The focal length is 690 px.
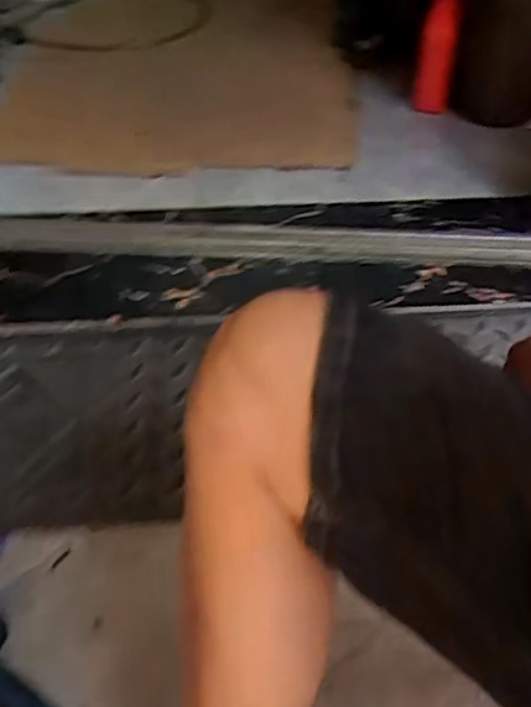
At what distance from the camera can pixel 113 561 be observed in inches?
31.75

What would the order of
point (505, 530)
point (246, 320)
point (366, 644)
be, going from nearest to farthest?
point (505, 530) → point (246, 320) → point (366, 644)

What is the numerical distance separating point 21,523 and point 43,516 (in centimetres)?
2.7

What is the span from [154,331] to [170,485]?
8.27 inches

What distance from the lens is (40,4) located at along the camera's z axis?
1831 millimetres

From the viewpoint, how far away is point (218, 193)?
117.5cm

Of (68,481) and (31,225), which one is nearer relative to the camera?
(68,481)

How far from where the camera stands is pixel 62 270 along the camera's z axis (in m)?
1.027

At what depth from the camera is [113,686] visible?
0.716 m

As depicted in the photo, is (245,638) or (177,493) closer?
(245,638)

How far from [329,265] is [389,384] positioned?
625 mm

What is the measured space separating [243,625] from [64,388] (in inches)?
20.54

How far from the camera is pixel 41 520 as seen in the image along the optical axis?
866mm

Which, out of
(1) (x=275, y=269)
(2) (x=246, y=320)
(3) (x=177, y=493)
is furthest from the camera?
(1) (x=275, y=269)

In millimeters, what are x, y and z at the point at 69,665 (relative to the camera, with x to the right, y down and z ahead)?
(-195, 311, 741)

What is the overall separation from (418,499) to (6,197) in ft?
3.233

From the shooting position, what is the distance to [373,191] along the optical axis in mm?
1200

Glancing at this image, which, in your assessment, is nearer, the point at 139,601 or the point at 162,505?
the point at 139,601

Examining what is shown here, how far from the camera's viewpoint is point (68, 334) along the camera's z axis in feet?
3.136

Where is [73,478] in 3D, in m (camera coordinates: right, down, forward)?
(-0.233, 0.151, 0.881)

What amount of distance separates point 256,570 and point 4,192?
924 millimetres

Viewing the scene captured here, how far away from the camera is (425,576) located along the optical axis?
0.420 meters

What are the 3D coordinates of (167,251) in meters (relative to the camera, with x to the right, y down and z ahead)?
(-0.149, -0.156, 1.063)
